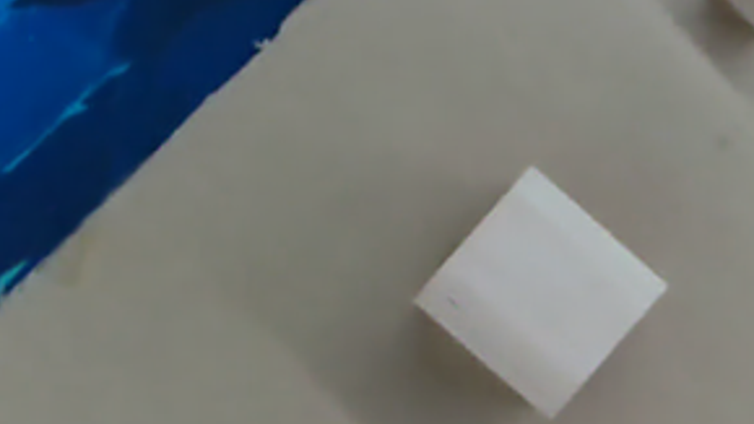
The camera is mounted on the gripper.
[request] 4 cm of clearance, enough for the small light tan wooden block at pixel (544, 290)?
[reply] no
